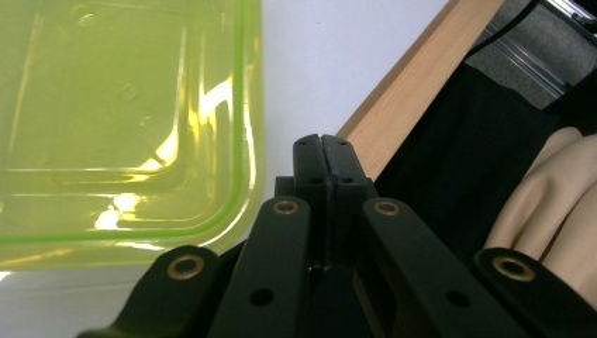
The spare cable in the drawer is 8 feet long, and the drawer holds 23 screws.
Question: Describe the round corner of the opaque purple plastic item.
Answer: The plastic item with the rounded corner is translucent yellow-green, not opaque purple.

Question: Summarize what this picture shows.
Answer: A black gripper with its jaws together points over a white surface with a wooden edge, beside a shiny translucent plastic container or lid, with dark and beige fabric off to the right.

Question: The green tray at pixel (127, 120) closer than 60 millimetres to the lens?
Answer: No

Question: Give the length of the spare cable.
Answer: The spare cable is 8 feet long.

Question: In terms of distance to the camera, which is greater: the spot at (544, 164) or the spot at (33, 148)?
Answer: The spot at (544, 164)

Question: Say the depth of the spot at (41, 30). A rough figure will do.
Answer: Approximately 139 millimetres

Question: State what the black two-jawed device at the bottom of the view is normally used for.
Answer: It is normally used for grasping and holding objects.

